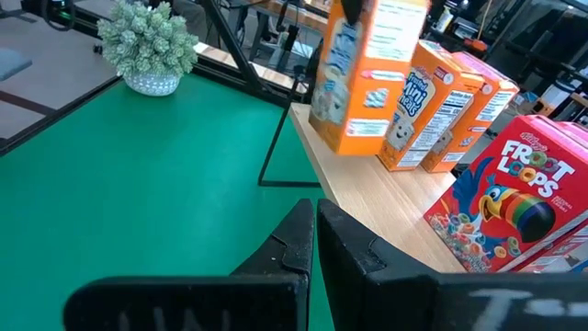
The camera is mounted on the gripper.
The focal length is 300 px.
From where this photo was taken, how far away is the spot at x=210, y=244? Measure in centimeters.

35.7 centimeters

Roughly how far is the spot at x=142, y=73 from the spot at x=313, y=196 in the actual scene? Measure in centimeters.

34.1 centimeters

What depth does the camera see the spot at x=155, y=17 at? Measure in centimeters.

46.5 centimeters

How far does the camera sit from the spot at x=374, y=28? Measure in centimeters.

20.0 centimeters

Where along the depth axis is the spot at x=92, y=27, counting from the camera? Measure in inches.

25.0 inches

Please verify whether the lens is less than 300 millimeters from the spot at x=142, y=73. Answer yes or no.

No

